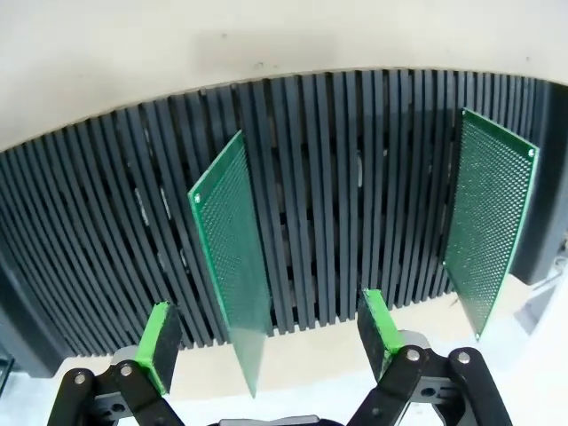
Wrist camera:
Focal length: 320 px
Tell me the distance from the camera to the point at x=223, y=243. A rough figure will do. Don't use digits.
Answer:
Twelve centimetres
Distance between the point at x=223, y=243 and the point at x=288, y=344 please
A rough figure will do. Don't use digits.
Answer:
Eighteen centimetres
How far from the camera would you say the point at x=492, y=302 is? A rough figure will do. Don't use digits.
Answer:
Fifteen centimetres
